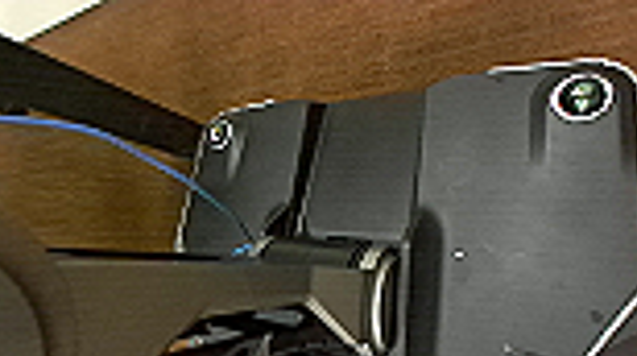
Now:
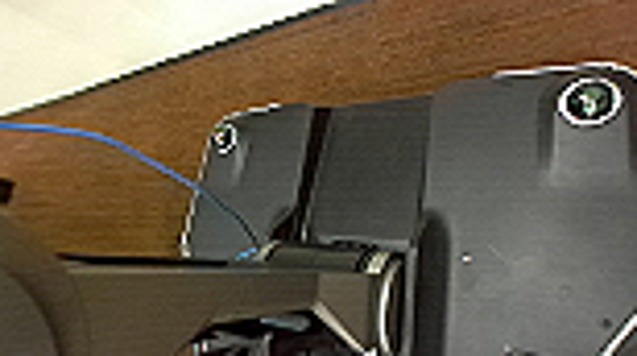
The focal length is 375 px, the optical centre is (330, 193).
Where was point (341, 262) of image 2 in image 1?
[334, 258]
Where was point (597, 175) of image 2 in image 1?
[589, 171]
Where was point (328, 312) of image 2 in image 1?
[321, 307]
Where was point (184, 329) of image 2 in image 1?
[173, 323]
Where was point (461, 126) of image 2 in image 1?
[455, 122]
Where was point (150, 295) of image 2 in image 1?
[141, 287]
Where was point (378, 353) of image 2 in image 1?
[370, 347]
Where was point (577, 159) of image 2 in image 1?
[569, 155]
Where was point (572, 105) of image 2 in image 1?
[564, 101]
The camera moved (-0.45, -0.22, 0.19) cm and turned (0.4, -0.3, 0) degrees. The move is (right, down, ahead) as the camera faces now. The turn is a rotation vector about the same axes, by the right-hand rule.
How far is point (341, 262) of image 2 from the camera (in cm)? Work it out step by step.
Match in image 1: (334, 258)
Lens distortion: small
Corrected for the turn = (334, 258) rotated by (-0.4, 0.3, 0) degrees = (336, 261)
Disparity in x = 336 - 341 = -5 px, too small to triangulate
Estimated depth ≈ 40.1 cm
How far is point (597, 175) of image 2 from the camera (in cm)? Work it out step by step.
Match in image 1: (589, 171)
Lens distortion: small
Corrected for the turn = (589, 171) rotated by (-0.4, 0.3, 0) degrees = (592, 174)
Disparity in x = 592 - 597 = -5 px, too small to triangulate
Estimated depth ≈ 39.5 cm
